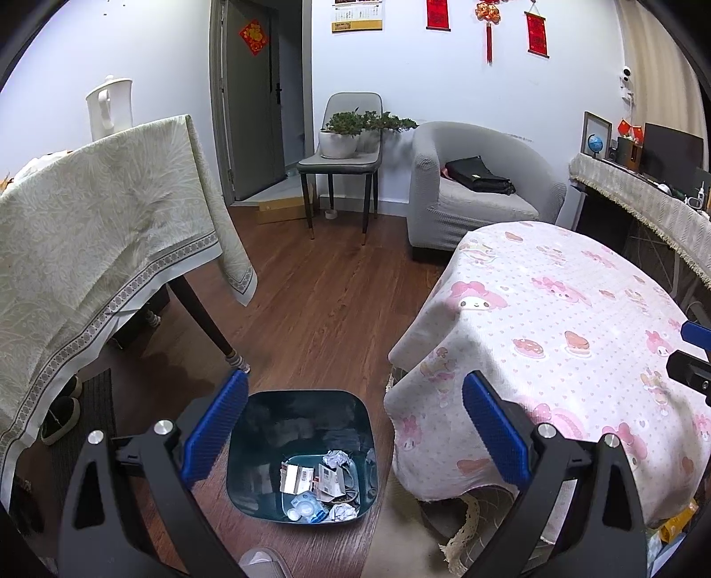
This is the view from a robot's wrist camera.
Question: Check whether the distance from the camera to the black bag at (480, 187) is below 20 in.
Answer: no

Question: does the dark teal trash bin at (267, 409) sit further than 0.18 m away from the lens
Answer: yes

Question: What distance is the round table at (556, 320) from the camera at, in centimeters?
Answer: About 21.2 cm.

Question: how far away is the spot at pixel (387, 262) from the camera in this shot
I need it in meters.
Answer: Around 1.279 m.

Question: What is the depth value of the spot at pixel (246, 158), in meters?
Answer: About 2.075 m from the camera.

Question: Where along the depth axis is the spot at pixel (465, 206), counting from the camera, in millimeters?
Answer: It's about 1007 mm away.

